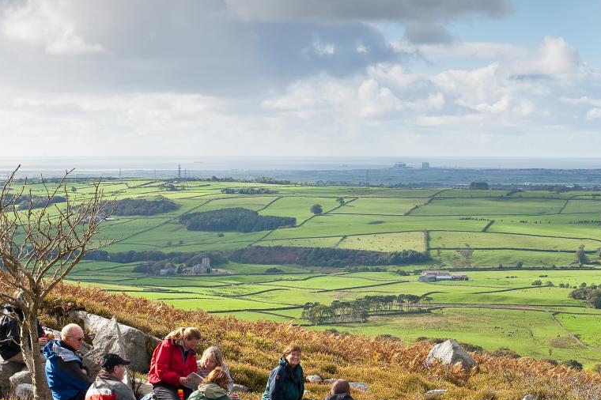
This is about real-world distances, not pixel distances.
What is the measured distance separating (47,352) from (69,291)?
9.05 m

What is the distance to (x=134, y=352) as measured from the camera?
14926 millimetres

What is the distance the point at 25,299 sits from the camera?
38.1ft

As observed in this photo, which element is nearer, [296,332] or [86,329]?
[86,329]

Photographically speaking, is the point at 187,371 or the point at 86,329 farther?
the point at 86,329

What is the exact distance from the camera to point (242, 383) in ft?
49.3

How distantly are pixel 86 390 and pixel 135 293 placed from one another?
52983 millimetres

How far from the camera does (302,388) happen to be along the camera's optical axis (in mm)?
11804

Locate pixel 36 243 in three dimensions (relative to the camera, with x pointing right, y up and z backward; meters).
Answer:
(-4.62, -0.79, -11.04)

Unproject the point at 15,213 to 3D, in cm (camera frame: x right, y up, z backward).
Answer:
(-434, -24, -968)

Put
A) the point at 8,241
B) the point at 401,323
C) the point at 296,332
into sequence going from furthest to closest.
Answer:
the point at 401,323
the point at 296,332
the point at 8,241

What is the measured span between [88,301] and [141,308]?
311cm

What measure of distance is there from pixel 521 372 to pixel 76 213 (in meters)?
14.9

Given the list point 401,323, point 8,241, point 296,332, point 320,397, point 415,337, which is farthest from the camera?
point 401,323

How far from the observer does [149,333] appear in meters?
17.1

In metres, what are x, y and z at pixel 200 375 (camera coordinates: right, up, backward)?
(-1.95, -3.47, -11.81)

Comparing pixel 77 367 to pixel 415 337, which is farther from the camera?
pixel 415 337

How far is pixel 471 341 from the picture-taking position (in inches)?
2261

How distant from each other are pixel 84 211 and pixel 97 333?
5062 mm

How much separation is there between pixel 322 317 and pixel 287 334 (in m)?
42.8

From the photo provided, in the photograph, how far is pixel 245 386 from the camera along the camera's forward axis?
1476 cm

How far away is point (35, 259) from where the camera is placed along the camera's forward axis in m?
11.2

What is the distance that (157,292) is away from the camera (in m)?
73.6
